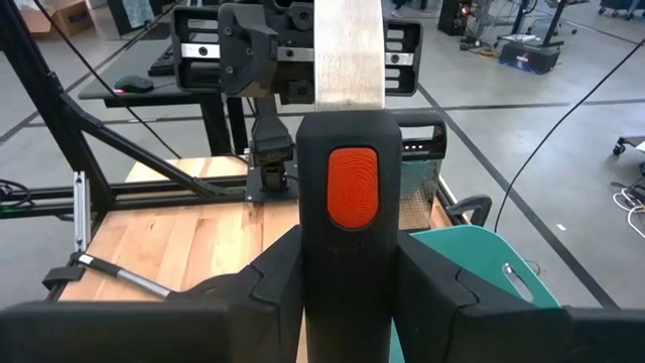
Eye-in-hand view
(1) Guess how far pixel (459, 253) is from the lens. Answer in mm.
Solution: 523
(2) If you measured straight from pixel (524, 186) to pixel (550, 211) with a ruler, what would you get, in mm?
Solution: 245
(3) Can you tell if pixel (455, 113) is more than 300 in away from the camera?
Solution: nope
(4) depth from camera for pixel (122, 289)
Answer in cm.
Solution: 55.0
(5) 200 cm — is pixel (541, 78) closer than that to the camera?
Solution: nope
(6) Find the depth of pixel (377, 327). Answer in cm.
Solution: 9.2
